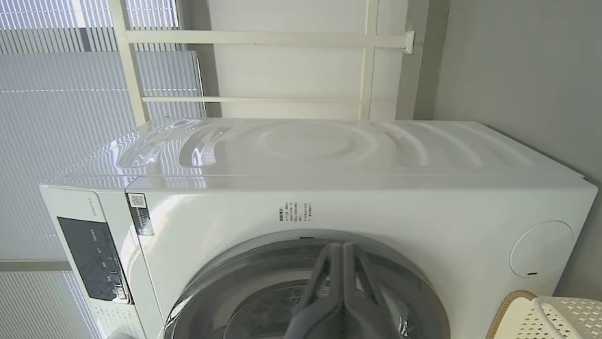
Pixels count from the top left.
Need to know the nearer one: point column 373, row 1 or point column 414, row 232. point column 414, row 232
which is deeper point column 24, row 295 or point column 505, row 114 point column 24, row 295
Point column 166, row 58 nearer to the lens than point column 507, row 44? nope
